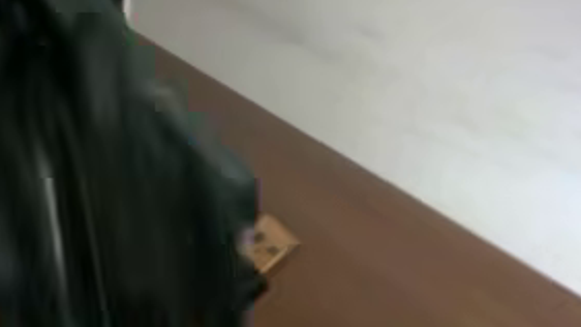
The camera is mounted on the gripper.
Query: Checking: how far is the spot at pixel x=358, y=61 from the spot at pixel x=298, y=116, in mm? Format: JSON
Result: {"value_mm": 139}
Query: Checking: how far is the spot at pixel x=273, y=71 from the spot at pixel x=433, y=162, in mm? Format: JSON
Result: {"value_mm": 274}
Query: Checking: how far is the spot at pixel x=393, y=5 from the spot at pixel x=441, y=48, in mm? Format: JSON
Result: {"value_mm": 79}
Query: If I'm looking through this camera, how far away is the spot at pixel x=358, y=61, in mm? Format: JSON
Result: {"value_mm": 839}
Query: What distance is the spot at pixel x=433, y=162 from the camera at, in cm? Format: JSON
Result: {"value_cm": 80.1}
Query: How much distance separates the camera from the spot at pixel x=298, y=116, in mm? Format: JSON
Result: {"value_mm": 939}
